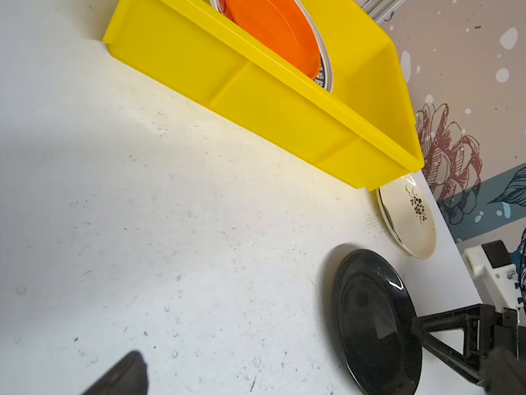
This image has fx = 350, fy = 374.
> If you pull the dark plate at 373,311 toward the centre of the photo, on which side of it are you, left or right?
left
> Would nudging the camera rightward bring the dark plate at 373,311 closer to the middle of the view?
yes
